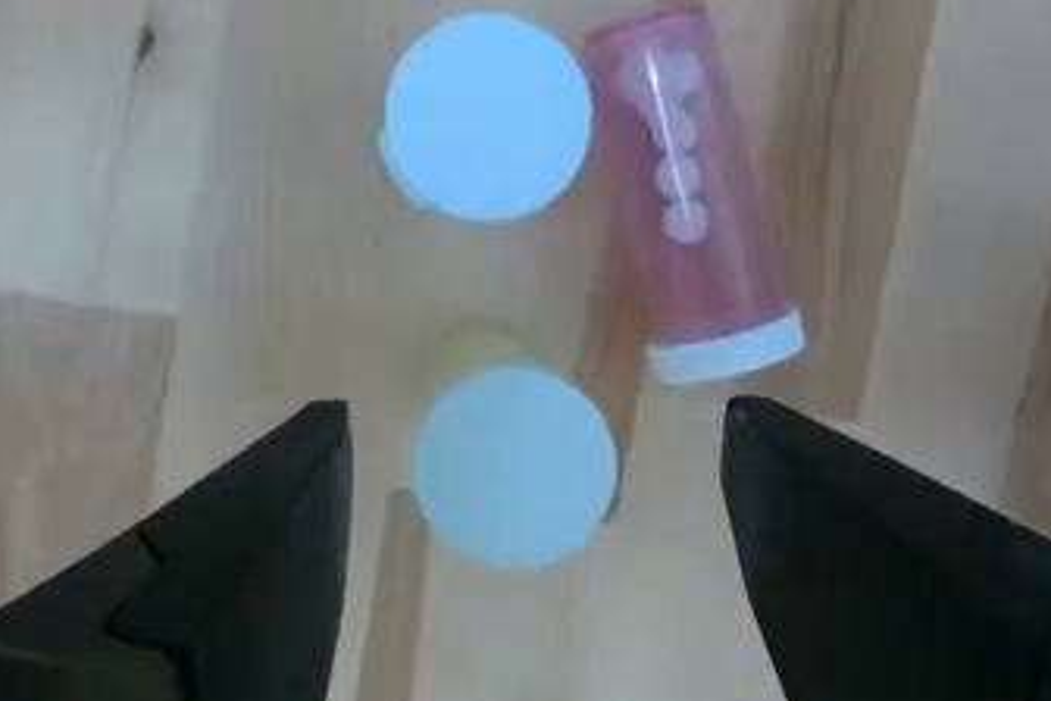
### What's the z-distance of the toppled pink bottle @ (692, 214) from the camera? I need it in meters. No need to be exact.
Maybe 0.18 meters.

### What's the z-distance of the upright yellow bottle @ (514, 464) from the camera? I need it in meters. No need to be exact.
Maybe 0.13 meters.

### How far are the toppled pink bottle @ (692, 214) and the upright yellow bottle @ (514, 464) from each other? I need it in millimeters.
Looks like 72 millimeters.

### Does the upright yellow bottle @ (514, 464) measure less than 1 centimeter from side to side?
no

